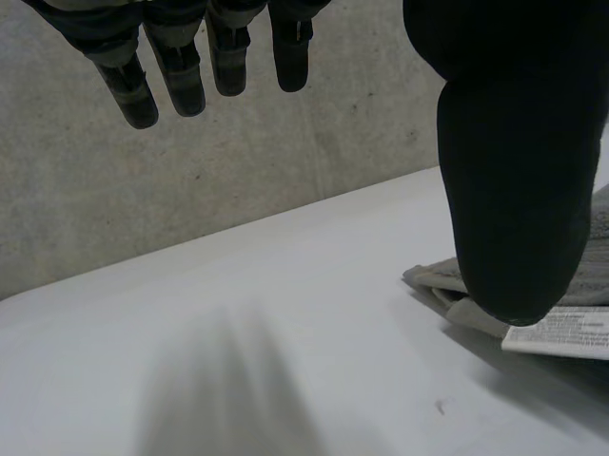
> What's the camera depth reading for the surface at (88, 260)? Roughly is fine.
Estimated at 60 cm.
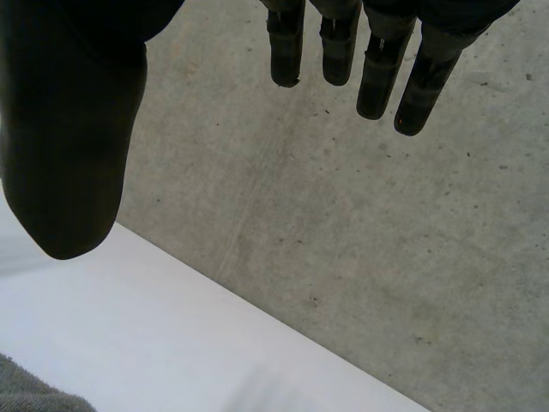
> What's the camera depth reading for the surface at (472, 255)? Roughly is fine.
Estimated at 59 cm.
